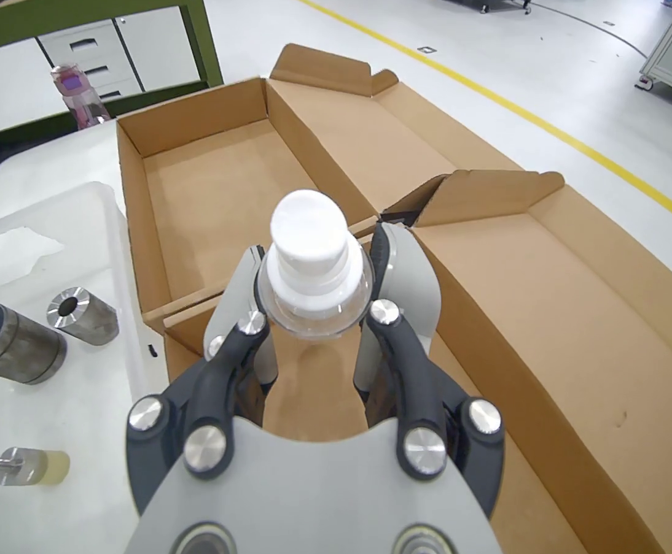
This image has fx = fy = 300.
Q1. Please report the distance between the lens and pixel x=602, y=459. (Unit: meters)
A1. 0.175

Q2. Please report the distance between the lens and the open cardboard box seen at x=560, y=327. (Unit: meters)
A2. 0.234

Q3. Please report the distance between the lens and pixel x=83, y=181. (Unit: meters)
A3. 0.402

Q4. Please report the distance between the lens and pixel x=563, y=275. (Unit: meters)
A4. 0.289

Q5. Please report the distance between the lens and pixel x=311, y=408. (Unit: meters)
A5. 0.254

